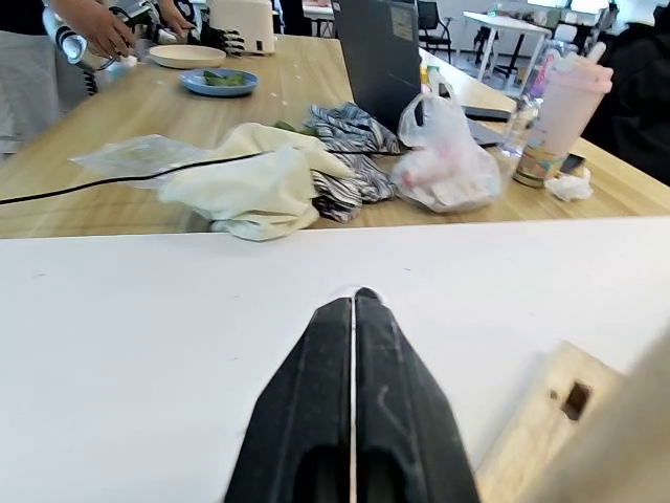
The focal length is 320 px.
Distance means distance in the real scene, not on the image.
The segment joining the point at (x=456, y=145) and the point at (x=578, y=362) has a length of 314 mm.
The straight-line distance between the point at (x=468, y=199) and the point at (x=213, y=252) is 344 mm.
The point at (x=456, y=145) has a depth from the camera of 441 mm.
